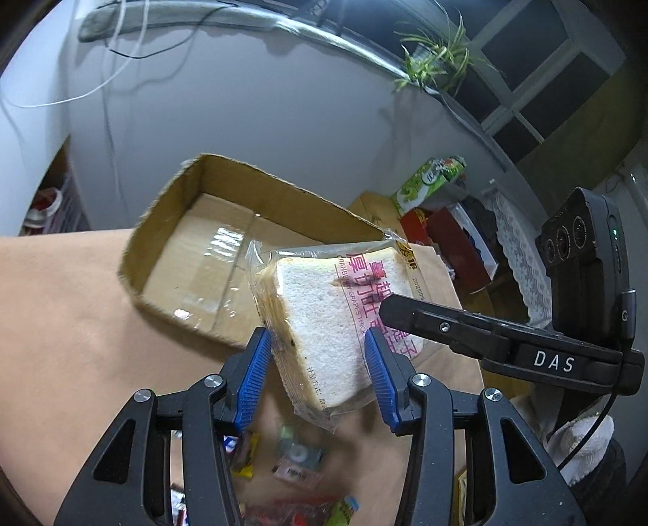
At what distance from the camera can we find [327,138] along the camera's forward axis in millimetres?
620

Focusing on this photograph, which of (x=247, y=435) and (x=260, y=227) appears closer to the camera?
(x=247, y=435)

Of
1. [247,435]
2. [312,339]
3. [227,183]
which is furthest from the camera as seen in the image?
[227,183]

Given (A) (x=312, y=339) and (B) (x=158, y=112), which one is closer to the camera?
(A) (x=312, y=339)

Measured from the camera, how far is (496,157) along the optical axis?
768 millimetres

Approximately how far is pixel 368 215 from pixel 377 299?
2.463 ft

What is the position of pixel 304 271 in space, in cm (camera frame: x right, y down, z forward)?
(-0.7, 0.1, 11.9)

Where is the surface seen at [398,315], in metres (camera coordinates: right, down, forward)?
(0.041, 0.024, 0.124)

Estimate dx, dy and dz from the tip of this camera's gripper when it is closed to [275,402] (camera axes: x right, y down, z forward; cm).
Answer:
(-4.2, 9.1, 7.7)

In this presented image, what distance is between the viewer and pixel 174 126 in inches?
17.71

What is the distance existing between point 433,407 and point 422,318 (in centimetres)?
5.8

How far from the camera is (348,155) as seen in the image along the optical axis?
0.692 metres

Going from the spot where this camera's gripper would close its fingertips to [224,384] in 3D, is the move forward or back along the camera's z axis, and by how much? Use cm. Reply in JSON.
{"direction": "back", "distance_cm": 5.8}

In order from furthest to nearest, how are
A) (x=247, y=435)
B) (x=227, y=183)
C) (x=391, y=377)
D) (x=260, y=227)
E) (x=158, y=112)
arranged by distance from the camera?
(x=158, y=112), (x=260, y=227), (x=227, y=183), (x=247, y=435), (x=391, y=377)

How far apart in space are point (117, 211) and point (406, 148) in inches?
38.34

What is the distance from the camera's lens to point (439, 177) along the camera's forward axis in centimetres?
73.9

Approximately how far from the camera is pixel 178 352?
187 millimetres

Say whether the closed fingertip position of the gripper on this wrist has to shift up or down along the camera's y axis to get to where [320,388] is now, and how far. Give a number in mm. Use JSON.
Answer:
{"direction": "down", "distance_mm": 22}

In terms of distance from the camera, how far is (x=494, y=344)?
0.080 meters

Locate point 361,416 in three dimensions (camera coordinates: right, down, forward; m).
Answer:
(0.046, 0.163, 0.236)

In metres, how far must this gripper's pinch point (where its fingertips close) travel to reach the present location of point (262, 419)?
0.132

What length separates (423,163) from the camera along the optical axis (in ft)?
2.557

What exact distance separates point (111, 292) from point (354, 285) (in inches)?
8.66

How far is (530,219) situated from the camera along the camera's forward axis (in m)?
1.047

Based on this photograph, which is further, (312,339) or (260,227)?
(260,227)

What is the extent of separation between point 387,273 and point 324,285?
4.6 centimetres

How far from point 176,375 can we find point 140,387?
3.7cm
